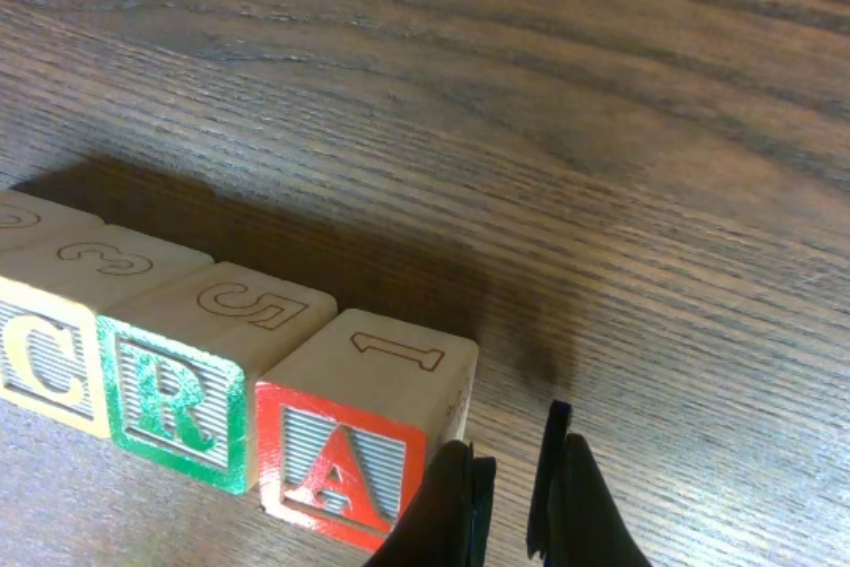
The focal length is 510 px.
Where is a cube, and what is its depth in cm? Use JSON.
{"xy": [57, 281], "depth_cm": 9.3}
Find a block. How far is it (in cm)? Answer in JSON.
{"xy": [194, 339], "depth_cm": 8.6}
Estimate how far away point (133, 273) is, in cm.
10.1
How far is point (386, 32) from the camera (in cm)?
8.8
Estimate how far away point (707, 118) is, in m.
0.08
